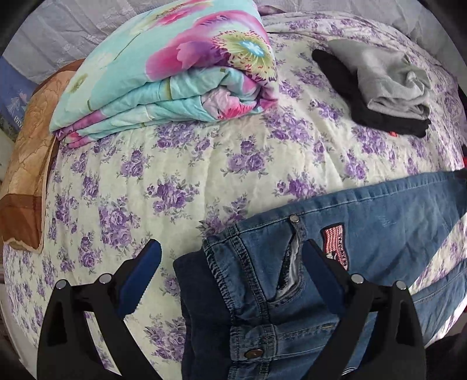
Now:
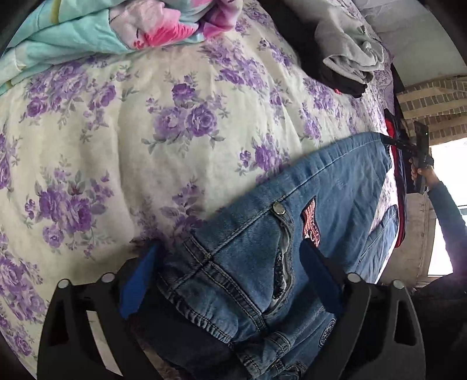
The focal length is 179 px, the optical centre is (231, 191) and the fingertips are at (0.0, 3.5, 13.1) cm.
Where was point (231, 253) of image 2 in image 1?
[252, 236]
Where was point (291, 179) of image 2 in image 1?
[313, 203]
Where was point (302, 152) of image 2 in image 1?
[342, 189]
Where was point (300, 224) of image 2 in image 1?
[319, 240]
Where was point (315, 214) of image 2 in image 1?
[344, 240]
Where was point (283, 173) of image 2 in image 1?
[309, 199]
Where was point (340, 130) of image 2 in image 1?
[394, 172]
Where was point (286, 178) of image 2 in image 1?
[309, 201]
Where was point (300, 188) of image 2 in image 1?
[321, 211]
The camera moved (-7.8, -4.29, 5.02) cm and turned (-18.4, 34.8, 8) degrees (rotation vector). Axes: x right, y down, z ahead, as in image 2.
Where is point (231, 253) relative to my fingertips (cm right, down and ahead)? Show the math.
Same point in image 1: (252, 236)
Lens distortion: small
Corrected for the turn = (252, 236) rotated by (18.4, -34.8, -8) degrees = (138, 182)
Disparity in x = 138 − 231 = -93 px
Pixels from centre = 138 − 231 = -93 px
Depth = (focal length × move right − pixels from centre × move ahead) ÷ disparity = (179 × (-7.8) − (-93) × 5.02) ÷ (-93) = (-1396.2 − (-466.86)) ÷ (-93) = -929.34 ÷ (-93) = 10.0 cm
Right of the camera = (x − centre x) × depth ÷ focal length = (231 − 231) × 10.0 ÷ 179 = 0.0 cm
Down from the camera = (y − centre y) × depth ÷ focal length = (253 − 191) × 10.0 ÷ 179 = 3.5 cm
Offset = (right, down, depth) − fingertips = (0.0, 3.5, 10.0) − (0.0, 3.5, 13.1) = (0.0, 0.0, -3.1) cm
Would closing now pinch that exact spot? maybe
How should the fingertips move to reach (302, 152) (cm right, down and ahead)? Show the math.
Same point in image 1: (342, 189)
Lens distortion: too large to triangulate
Depth by eye ≈ 18.1 cm
Right of the camera ≈ 7.8 cm
Down from the camera ≈ -4.2 cm
Offset = (right, down, depth) − fingertips = (7.8, -4.2, 18.1) − (0.0, 3.5, 13.1) = (7.8, -7.7, 5.0) cm
Would closing now pinch that exact spot? no
